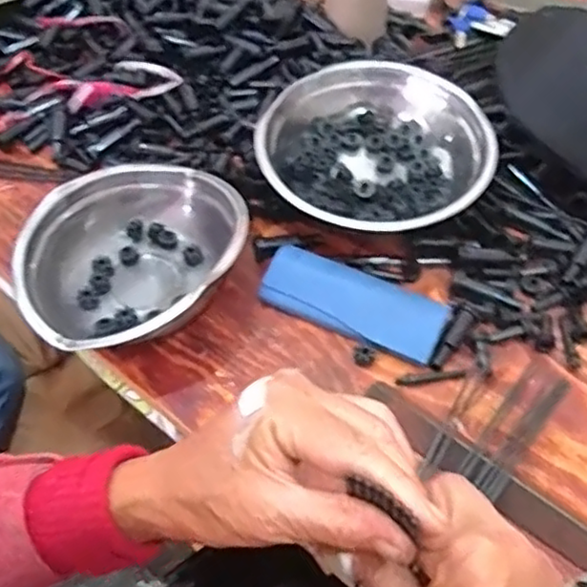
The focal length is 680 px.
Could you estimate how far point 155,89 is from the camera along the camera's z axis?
2.551ft

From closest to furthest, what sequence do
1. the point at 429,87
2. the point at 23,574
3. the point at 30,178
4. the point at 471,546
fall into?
the point at 471,546 → the point at 23,574 → the point at 429,87 → the point at 30,178

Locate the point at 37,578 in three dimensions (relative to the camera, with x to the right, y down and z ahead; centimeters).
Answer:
(-13.3, 14.8, 35.5)

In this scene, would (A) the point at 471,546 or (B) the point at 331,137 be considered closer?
(A) the point at 471,546

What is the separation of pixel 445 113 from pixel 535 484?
1.165 ft

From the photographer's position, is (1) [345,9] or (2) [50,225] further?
(1) [345,9]

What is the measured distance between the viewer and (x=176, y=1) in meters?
0.906

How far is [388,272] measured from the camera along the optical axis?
64.4 cm

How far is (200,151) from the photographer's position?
75.0 cm

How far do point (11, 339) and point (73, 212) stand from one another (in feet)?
1.284

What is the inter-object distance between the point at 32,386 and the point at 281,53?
587mm

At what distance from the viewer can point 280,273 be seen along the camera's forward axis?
0.622 meters

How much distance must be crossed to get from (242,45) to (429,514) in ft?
2.321

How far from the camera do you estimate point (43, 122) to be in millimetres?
783

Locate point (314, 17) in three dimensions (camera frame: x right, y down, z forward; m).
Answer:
(0.027, -0.355, 0.872)

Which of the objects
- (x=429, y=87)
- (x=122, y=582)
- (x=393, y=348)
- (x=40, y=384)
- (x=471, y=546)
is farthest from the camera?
(x=122, y=582)

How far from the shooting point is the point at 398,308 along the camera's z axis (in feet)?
1.989

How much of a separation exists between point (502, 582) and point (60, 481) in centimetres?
20.9

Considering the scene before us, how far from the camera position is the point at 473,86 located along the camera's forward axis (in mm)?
798

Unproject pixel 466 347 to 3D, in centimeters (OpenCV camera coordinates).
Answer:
(14.7, 4.6, 58.3)

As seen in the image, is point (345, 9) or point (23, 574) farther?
point (345, 9)

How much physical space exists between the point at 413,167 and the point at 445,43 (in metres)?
0.275

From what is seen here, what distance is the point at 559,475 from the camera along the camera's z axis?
1.698 feet
